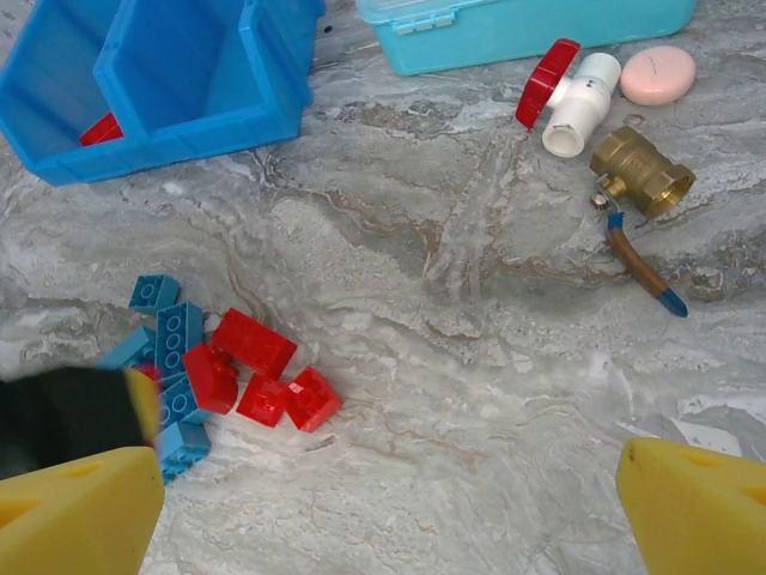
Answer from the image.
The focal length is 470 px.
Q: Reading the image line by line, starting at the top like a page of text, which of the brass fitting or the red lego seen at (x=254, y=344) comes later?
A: the red lego
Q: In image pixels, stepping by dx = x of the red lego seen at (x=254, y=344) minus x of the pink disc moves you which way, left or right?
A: left
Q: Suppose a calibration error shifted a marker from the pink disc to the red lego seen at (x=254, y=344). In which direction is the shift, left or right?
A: left
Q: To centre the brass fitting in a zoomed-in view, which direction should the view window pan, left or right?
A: right
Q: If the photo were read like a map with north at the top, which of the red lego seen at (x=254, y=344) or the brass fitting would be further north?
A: the brass fitting
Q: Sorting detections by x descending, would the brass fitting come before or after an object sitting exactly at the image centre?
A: before
